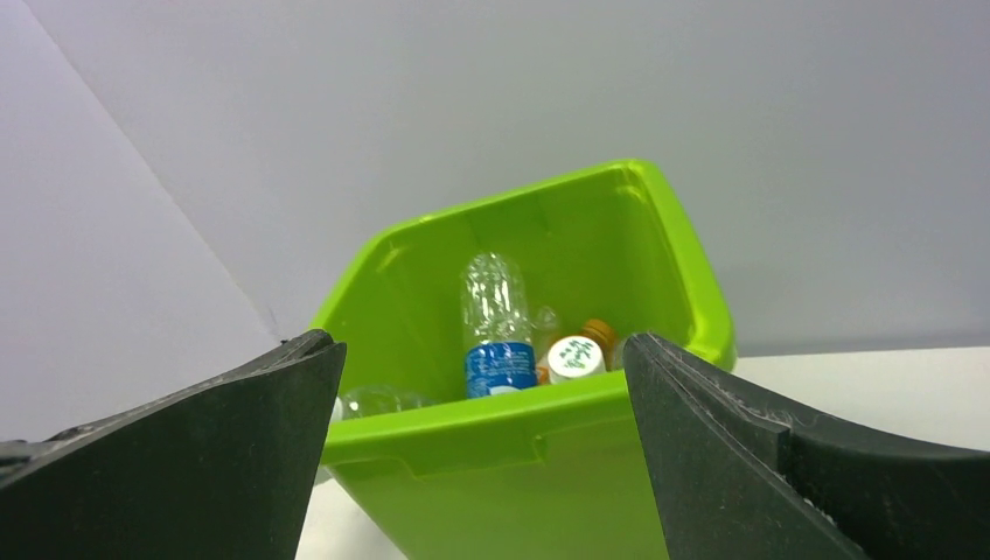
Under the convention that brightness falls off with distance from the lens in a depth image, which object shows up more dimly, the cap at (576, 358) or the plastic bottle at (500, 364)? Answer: the plastic bottle
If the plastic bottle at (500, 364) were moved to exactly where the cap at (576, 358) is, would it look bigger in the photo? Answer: yes
